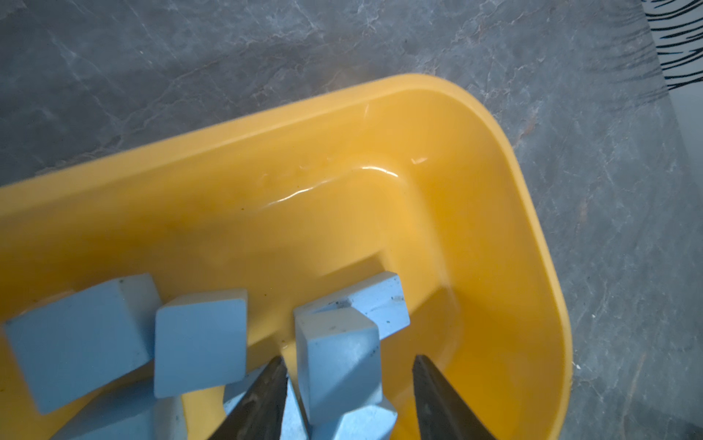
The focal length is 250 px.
| viewer distance to the spot at pixel <326, 32> | 6.1in |
| viewer distance to the bin near <494, 191> | 4.7in |
| viewer distance to the spot at pixel <616, 310> | 9.9in |
| viewer distance to the spot at pixel <293, 367> | 5.1in |
| viewer distance to the spot at pixel <374, 197> | 6.0in |
| viewer distance to the spot at pixel <311, 113> | 3.1in |
| real distance the spot at pixel <293, 367> to the bin near <494, 191> | 5.2in |
